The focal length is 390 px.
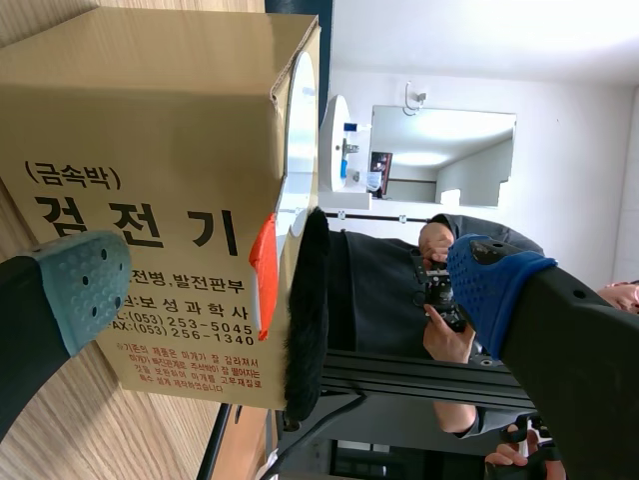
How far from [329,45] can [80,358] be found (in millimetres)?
513

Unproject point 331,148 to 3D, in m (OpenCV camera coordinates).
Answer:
(0.035, -0.496, 2.182)

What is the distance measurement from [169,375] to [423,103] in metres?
2.487

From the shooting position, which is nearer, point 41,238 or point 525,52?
point 41,238

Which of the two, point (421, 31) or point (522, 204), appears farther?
point (522, 204)

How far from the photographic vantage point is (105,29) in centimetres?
14.9

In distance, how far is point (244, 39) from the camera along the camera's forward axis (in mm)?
144

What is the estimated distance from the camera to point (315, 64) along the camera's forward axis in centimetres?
16.6

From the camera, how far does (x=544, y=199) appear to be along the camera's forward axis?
2.348 m

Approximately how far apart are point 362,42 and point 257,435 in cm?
206.4

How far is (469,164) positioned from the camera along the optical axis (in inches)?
110.11

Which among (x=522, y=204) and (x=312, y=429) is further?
(x=522, y=204)

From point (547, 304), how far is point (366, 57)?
2.453m

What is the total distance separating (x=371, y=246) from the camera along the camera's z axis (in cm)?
98.3

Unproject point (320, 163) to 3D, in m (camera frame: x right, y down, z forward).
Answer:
(-0.026, -0.420, 2.223)

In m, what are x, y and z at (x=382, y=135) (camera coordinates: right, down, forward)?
(0.384, -0.684, 2.619)

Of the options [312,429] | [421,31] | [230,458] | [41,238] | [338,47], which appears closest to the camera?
[41,238]

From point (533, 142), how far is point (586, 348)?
2646 mm

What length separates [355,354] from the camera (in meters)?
0.825

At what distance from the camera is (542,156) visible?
2340 millimetres

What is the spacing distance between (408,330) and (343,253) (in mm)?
238

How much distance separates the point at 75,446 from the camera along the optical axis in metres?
0.189

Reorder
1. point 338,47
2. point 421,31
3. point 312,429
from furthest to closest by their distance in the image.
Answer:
point 338,47, point 421,31, point 312,429
